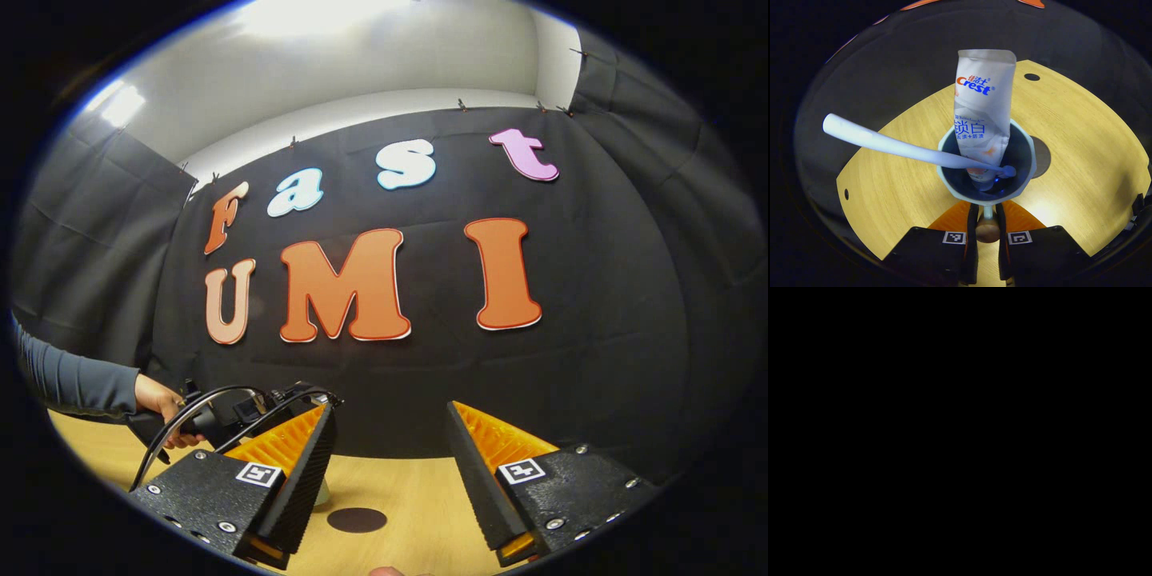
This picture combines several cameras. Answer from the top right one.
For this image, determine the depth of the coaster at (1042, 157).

210 millimeters.

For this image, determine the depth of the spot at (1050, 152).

210 millimeters.

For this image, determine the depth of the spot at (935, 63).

280 millimeters.

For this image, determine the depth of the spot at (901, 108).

365 millimeters.

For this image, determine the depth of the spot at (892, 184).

284 millimeters.

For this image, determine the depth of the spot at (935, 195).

240 millimeters.

